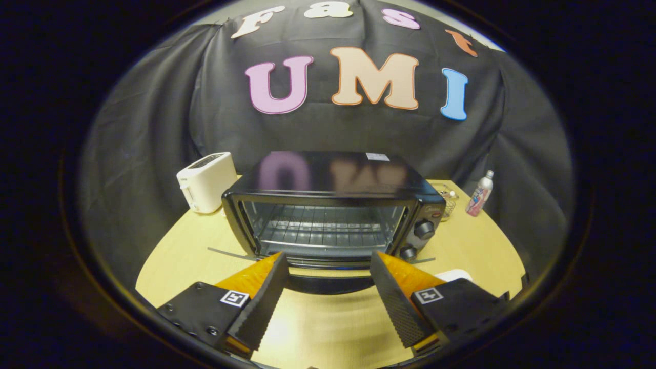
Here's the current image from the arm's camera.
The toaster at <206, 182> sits 38.5 cm from the camera.
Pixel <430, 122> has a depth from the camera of 57.7 cm.
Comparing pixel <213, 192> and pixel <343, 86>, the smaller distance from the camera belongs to pixel <213, 192>.
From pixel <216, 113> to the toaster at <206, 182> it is 44.9 cm.
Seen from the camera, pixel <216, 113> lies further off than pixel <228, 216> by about 33.1 cm.
